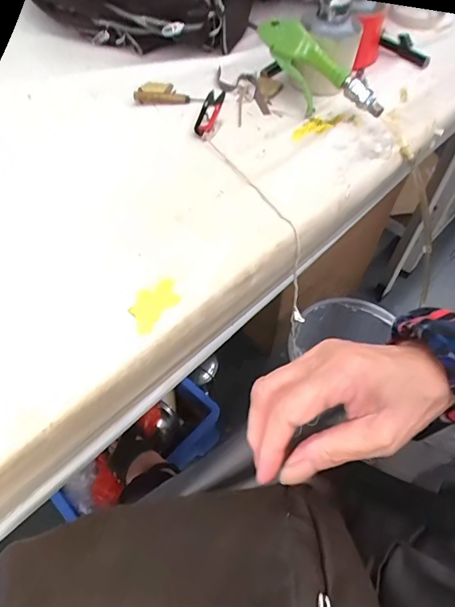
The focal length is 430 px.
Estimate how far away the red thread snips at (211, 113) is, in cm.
52.0
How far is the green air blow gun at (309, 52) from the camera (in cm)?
49.8
